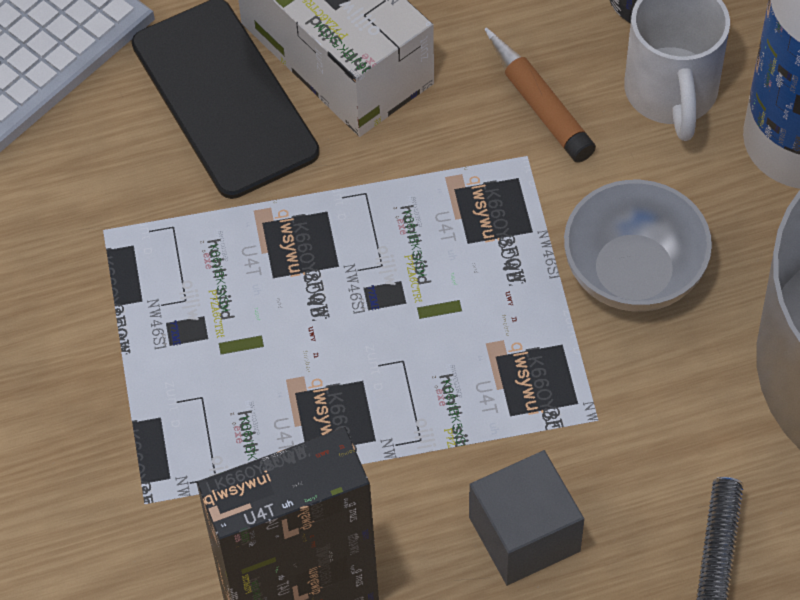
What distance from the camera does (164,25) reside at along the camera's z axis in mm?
1603

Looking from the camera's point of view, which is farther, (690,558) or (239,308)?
(239,308)

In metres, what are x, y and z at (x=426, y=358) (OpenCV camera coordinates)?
(0.017, 0.039, 1.472)

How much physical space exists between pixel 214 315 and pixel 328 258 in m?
0.087

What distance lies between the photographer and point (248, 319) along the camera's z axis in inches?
58.64

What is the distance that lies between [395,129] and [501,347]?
0.189 m

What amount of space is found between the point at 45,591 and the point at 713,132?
1.825 feet

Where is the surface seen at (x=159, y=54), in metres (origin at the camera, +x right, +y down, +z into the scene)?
(-0.171, -0.175, 1.591)

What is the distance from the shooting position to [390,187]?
1.540 m

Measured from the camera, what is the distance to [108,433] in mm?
1449

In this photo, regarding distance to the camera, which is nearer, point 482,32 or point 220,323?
point 220,323

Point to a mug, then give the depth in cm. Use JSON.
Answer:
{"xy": [676, 77], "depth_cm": 151.3}

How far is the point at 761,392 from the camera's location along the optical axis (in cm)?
145.4

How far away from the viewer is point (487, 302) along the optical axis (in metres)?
1.492

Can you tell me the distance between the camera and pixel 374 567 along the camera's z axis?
1.337 m

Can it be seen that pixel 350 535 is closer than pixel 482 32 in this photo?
Yes

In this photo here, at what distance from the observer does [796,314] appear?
1.478m

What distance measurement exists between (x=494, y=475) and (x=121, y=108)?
1.340 feet
